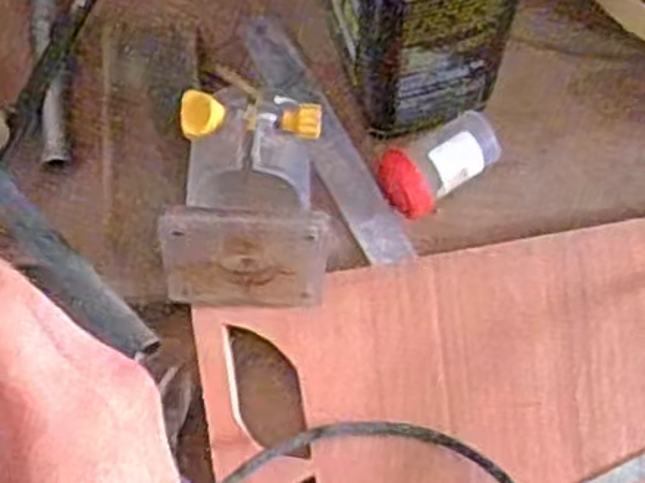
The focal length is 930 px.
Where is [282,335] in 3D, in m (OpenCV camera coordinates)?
(-0.023, 0.057, 0.561)

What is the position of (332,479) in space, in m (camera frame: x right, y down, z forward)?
(0.006, 0.138, 0.533)

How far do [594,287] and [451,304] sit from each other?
0.288ft

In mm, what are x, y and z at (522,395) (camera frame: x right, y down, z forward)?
(118, 91, 539)

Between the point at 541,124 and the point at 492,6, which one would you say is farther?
the point at 541,124

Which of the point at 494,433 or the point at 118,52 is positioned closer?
the point at 494,433

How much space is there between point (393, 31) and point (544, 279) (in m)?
0.184

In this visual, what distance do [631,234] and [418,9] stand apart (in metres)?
0.214

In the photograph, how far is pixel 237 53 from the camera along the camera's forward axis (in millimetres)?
623

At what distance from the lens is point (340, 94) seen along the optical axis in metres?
0.622

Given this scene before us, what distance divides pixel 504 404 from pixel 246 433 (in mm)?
153

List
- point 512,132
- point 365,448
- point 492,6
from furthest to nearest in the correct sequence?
point 512,132 > point 365,448 > point 492,6

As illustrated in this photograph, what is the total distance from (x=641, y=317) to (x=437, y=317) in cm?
12.4

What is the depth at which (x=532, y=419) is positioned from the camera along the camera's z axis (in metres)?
0.535

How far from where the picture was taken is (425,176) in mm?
567

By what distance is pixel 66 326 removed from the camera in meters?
0.262

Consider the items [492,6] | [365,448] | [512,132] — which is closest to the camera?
[492,6]

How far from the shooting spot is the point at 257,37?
63.2 centimetres

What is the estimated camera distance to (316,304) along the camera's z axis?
55.6cm

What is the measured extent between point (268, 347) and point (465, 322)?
0.120 meters

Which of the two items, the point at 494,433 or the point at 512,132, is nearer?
the point at 494,433

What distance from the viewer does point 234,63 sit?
2.030 feet

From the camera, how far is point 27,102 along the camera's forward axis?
61.5 cm
